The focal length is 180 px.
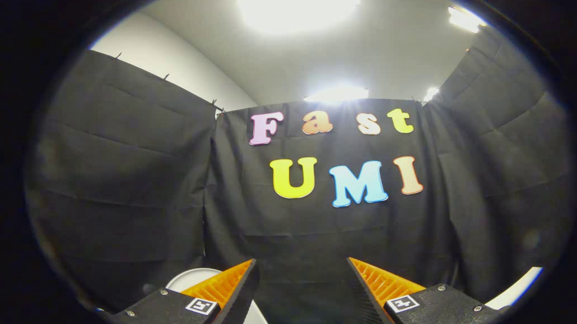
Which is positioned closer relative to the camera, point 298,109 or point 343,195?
point 343,195

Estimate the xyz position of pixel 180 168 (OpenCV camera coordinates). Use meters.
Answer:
(-0.753, 0.028, 1.119)

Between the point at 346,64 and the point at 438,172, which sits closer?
the point at 438,172

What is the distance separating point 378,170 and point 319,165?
41.4 cm

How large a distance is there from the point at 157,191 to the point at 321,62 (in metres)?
2.751

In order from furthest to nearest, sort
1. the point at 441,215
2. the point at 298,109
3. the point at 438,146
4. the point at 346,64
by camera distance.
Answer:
the point at 346,64
the point at 298,109
the point at 438,146
the point at 441,215

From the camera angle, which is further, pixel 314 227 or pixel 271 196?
pixel 271 196

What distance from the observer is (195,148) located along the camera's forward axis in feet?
4.276

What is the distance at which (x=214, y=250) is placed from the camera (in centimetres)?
105.1

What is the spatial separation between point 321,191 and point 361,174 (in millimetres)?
295

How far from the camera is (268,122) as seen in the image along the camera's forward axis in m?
1.538

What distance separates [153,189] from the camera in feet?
2.888

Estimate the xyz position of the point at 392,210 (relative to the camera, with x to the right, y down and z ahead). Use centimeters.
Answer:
(65.2, 33.3, 98.4)

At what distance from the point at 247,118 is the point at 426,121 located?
1537 mm

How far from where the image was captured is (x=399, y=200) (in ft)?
3.262

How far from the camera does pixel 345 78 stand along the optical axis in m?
2.694

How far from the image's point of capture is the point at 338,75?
2.650 m

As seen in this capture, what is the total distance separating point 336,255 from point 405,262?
46.3 centimetres

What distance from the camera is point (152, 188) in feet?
2.877

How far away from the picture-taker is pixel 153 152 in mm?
945

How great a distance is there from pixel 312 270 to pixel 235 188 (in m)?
0.813

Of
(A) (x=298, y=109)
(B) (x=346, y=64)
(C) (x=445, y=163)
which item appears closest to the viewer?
(C) (x=445, y=163)

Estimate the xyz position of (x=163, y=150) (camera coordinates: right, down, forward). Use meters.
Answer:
(-0.836, -0.116, 1.021)
